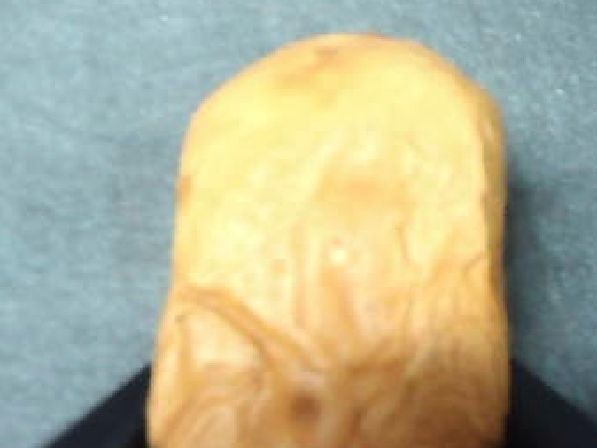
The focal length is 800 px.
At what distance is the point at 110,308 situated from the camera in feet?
0.476

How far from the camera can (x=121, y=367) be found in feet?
0.471

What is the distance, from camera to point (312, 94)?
9.8 cm

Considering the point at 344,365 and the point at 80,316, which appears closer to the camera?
the point at 344,365

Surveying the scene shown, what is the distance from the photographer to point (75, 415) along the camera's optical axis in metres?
0.142

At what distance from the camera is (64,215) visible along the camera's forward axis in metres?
0.148

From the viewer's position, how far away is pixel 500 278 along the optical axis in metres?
0.098

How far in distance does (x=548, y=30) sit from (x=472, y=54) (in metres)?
0.016

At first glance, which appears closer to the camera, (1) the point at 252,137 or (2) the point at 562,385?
(1) the point at 252,137

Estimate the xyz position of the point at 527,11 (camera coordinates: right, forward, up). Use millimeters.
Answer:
(46, 156, 42)

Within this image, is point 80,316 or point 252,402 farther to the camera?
point 80,316

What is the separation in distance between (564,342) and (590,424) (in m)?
0.052

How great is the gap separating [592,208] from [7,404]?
0.112 metres

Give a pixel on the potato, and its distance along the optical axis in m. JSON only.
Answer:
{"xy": [337, 296], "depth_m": 0.089}

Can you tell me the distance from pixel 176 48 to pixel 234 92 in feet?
0.180

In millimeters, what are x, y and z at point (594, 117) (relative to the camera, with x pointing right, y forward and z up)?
(58, 153, 21)

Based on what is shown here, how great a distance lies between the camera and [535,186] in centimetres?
15.1

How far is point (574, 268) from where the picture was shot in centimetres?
14.9
